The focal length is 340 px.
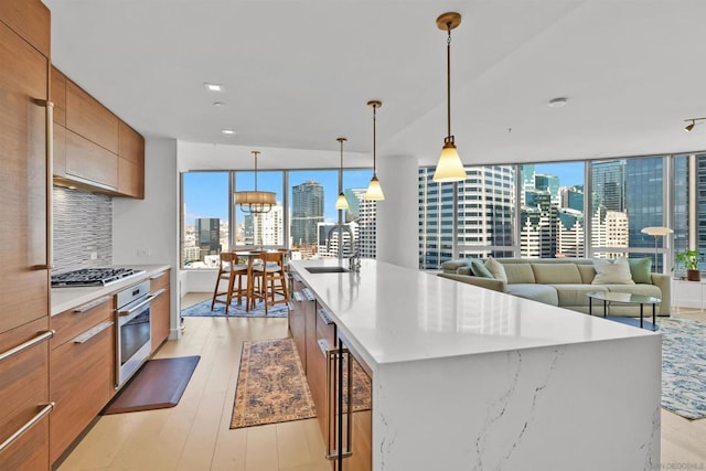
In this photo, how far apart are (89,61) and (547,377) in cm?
293

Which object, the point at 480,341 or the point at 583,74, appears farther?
the point at 583,74

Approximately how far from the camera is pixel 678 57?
2477mm

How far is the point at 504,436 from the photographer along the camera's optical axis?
1.04m

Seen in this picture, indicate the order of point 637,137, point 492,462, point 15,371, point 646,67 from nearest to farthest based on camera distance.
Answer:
point 492,462 → point 15,371 → point 646,67 → point 637,137

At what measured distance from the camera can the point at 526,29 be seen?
185 centimetres

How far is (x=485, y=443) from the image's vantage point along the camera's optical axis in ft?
3.36

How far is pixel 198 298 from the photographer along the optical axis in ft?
20.1

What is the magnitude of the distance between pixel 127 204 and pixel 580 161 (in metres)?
7.09

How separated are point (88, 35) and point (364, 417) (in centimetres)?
237

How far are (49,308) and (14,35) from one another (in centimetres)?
113

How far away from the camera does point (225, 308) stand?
528cm

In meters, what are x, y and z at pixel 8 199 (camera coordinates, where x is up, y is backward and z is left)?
(0.14, -1.31, 1.31)

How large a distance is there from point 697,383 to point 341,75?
370 centimetres

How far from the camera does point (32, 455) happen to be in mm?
1430

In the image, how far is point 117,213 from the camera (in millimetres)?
3713

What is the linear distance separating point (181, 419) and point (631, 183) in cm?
730

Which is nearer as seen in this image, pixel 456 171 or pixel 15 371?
pixel 15 371

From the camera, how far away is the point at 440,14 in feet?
5.66

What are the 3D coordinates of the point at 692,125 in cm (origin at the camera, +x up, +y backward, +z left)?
(125, -388, -384)

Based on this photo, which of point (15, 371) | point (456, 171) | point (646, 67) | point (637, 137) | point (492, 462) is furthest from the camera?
point (637, 137)

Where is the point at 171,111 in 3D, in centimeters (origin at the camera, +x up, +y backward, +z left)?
(109, -304, 161)

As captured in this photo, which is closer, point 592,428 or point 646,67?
point 592,428
